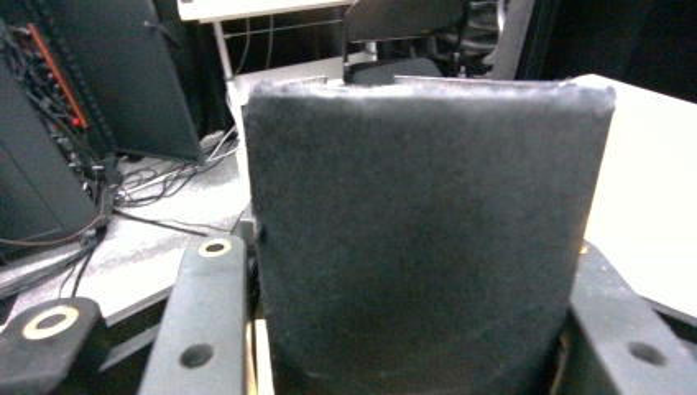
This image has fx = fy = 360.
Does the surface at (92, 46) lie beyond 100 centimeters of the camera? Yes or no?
yes
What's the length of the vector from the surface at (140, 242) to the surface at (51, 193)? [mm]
about 310 millimeters
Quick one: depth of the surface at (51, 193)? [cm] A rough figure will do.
about 116 centimeters
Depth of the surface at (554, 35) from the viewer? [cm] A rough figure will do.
about 119 centimeters
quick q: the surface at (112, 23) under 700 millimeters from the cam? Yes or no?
no
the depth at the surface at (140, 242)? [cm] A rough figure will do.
about 129 centimeters
